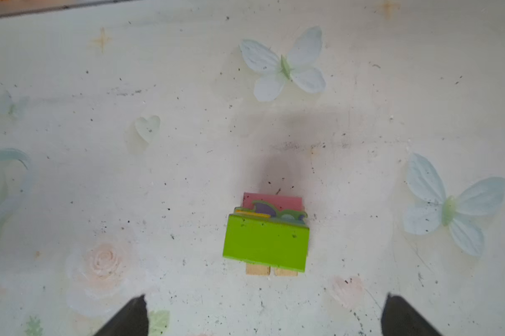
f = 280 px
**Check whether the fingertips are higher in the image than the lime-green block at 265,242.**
no

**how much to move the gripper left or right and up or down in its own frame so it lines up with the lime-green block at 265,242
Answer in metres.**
right by 0.002 metres; down by 0.060 metres

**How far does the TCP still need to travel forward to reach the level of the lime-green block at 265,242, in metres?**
0.093 metres

